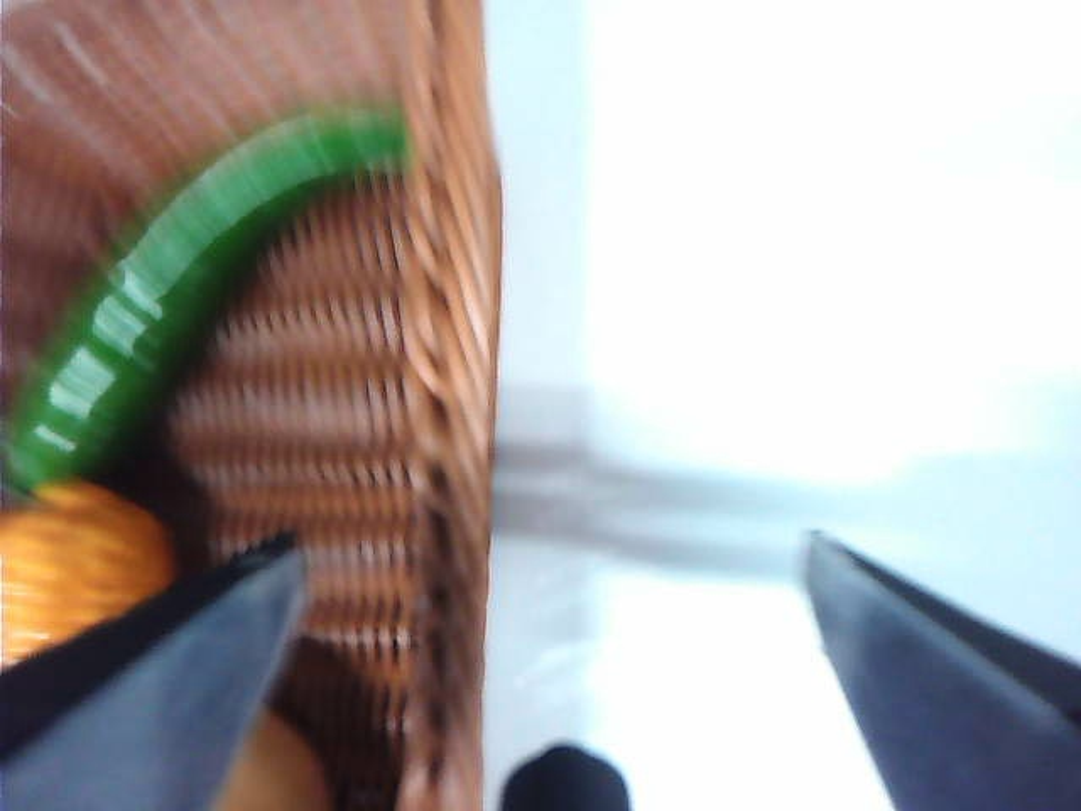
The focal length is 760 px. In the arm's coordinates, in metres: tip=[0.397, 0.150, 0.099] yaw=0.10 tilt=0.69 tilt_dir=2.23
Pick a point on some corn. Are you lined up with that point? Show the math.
Corn: at (68, 566)
Where the gripper would land if it went straight down: (673, 578)
Gap right in the picture ≈ -0.136 m
Gap up in the picture ≈ 0.001 m
Picture right, in the arm's axes = (cos(yaw), sin(yaw)) = (cos(0.10), sin(0.10)) = (0.995, 0.100)
Picture up, in the arm's axes = (-sin(yaw), cos(yaw)) = (-0.100, 0.995)
Move = gap right · picture right + gap up · picture up = -0.136 · (0.995, 0.100) + 0.001 · (-0.100, 0.995) = (-0.135, -0.013) m
Target = tip + move = (0.397, 0.150) + (-0.135, -0.013) = (0.262, 0.137) m
Distance to move = √((-0.135)² + (-0.013)²) = 0.136 m
Lined up (within 0.02 m)? 0.136 ≥ 0.02, so no
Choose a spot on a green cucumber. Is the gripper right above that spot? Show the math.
Green cucumber: at (171, 288)
Where the gripper would land if it went straight down: (673, 578)
Gap right in the picture ≈ -0.125 m
Gap up in the picture ≈ 0.075 m
Picture right, in the arm's axes = (cos(yaw), sin(yaw)) = (cos(0.10), sin(0.10)) = (0.995, 0.100)
Picture up, in the arm's axes = (-sin(yaw), cos(yaw)) = (-0.100, 0.995)
Move = gap right · picture right + gap up · picture up = -0.125 · (0.995, 0.100) + 0.075 · (-0.100, 0.995) = (-0.132, 0.062) m
Target = tip + move = (0.397, 0.150) + (-0.132, 0.062) = (0.265, 0.212) m
Distance to move = √((-0.132)² + 0.062²) = 0.146 m
Lined up (within 0.02 m)? 0.146 ≥ 0.02, so no
